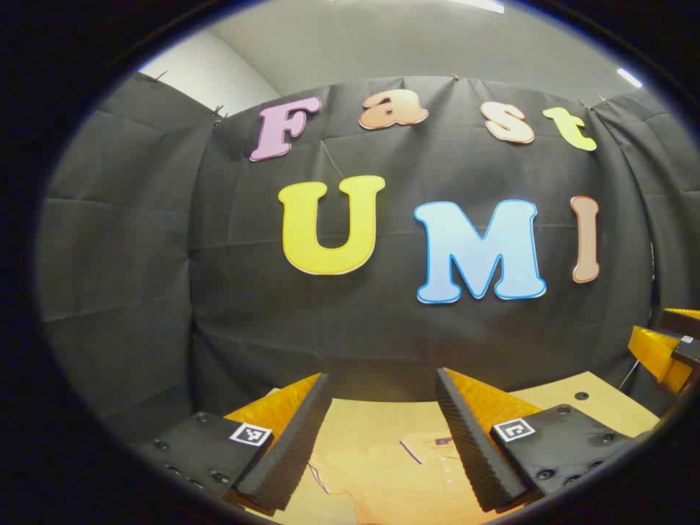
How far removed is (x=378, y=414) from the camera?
1.163 ft

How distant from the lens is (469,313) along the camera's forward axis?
37.3 centimetres

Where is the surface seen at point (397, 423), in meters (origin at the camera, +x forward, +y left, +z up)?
(0.320, -0.072, -0.329)

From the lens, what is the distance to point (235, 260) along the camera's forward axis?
478mm

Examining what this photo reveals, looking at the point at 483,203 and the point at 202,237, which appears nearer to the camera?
the point at 483,203

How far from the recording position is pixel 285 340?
1.502ft

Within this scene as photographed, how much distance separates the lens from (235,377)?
47.0 cm

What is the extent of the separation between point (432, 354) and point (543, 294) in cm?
26.7

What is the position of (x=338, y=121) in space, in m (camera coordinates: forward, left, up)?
(0.441, 0.038, 0.363)

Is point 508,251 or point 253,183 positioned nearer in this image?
point 508,251

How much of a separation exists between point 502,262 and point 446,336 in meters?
0.188

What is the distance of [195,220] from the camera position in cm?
50.0

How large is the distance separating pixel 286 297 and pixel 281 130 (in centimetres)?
44.5

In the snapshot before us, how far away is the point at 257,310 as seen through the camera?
465 mm

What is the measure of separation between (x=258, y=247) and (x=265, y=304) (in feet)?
0.442

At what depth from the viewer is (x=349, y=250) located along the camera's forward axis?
16.57 inches
